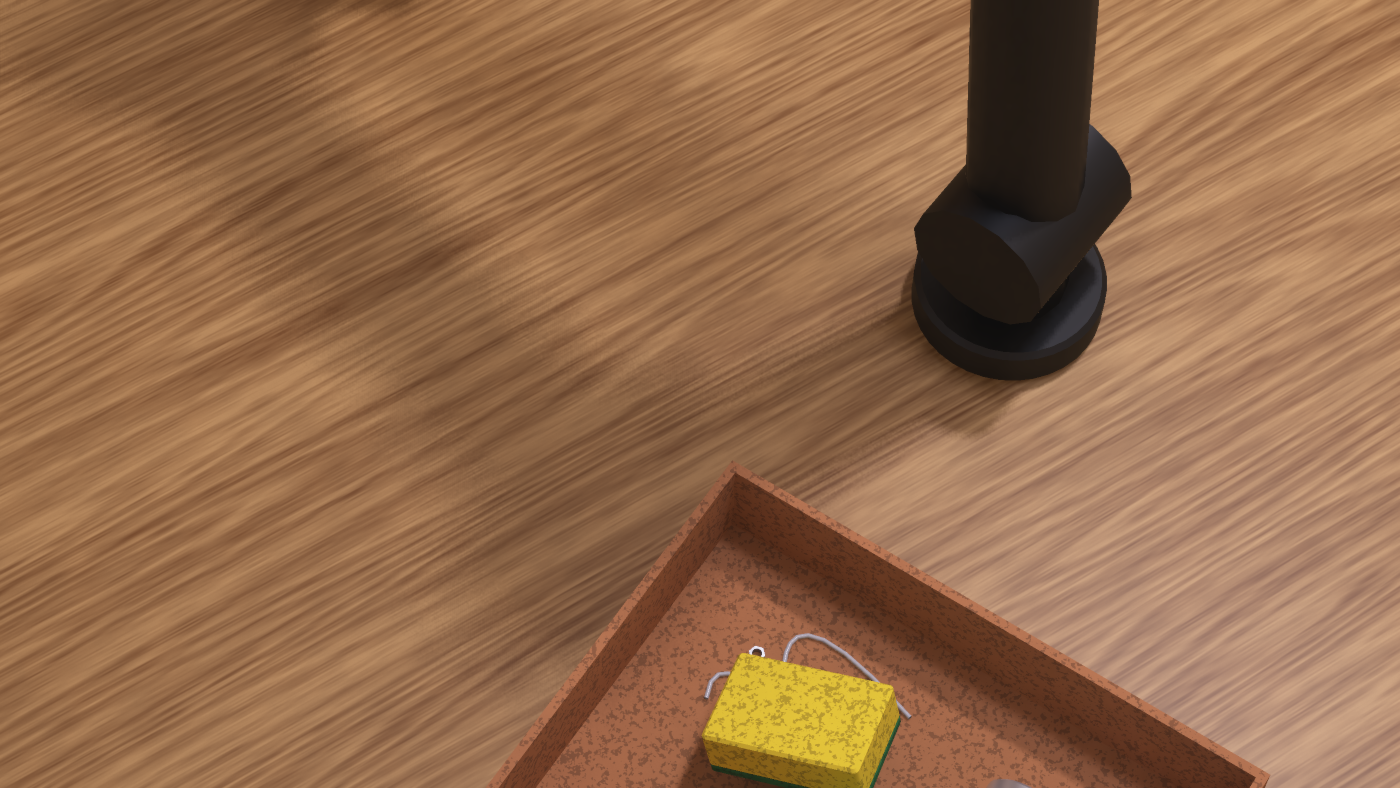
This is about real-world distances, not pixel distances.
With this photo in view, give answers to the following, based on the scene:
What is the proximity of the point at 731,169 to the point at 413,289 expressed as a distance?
247mm

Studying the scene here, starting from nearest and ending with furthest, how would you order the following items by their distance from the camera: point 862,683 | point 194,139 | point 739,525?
point 862,683, point 739,525, point 194,139

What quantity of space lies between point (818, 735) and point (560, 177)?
1.668ft

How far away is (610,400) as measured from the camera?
2222 mm

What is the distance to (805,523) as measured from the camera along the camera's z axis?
2.107 meters

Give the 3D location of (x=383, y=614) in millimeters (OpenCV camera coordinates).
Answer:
(-209, 146, 2137)

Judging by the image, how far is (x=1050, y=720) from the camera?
2.104 metres

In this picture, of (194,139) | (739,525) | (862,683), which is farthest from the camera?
(194,139)

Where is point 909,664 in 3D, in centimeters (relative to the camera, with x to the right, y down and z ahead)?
(13.8, 17.8, 212.2)

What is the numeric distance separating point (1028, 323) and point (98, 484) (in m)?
0.643

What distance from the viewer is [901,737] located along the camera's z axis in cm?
209.6

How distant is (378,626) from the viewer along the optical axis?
2.132 m

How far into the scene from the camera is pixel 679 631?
213.1cm

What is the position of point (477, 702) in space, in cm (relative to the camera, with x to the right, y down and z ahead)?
(-14.5, 20.1, 210.6)

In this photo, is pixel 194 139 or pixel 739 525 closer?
pixel 739 525

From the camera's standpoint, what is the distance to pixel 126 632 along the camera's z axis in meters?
2.126

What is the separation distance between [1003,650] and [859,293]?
0.315 meters

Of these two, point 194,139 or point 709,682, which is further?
point 194,139

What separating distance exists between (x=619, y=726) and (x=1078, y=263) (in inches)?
17.31

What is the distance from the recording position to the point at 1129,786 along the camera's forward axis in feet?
6.829

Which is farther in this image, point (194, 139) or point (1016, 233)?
point (194, 139)

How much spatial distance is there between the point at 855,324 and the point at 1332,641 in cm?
39.4

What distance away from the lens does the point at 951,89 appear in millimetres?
2360
